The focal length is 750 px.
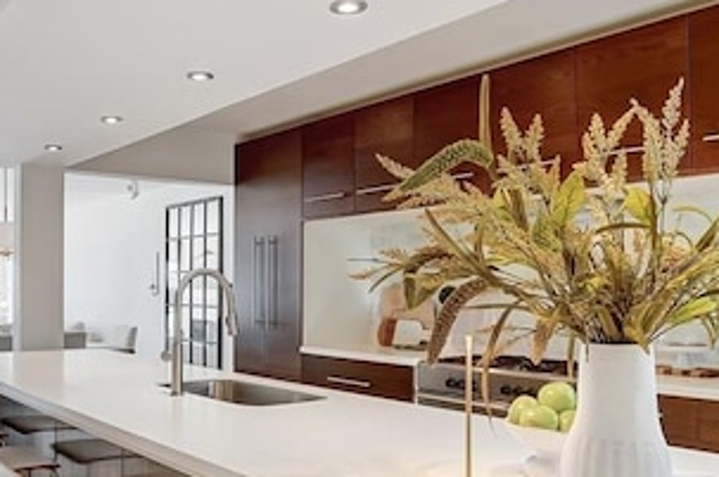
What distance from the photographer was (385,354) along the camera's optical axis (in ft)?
14.9

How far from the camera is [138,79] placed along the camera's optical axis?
2759 mm

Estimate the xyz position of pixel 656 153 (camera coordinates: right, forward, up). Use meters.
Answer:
(0.44, 1.28, 0.12)

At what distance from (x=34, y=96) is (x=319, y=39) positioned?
124cm

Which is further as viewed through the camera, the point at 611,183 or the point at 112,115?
the point at 112,115

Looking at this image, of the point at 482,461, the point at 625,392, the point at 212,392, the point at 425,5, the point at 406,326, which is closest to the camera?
the point at 625,392

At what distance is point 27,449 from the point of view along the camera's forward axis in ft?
9.61

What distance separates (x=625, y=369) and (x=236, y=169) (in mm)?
4581

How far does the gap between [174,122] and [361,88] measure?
1.27 metres

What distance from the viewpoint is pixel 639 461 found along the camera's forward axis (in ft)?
4.24

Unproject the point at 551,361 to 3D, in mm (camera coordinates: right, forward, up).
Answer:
(910, 3873, -620)

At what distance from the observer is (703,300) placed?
1.33 metres

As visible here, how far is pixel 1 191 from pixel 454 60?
629cm

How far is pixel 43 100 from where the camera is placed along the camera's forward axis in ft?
9.73

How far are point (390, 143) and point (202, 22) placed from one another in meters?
2.31

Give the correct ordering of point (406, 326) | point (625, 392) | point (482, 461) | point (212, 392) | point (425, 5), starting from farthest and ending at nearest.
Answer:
point (406, 326) > point (212, 392) > point (425, 5) > point (482, 461) > point (625, 392)

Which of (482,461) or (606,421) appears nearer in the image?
(606,421)

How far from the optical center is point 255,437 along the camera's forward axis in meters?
1.87

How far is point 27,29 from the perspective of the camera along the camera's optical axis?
86.0 inches

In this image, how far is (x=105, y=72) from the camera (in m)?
2.65

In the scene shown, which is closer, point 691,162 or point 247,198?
point 691,162

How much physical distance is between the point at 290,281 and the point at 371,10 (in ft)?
9.97

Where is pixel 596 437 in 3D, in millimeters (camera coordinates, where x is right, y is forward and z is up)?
(381, 1305, -334)
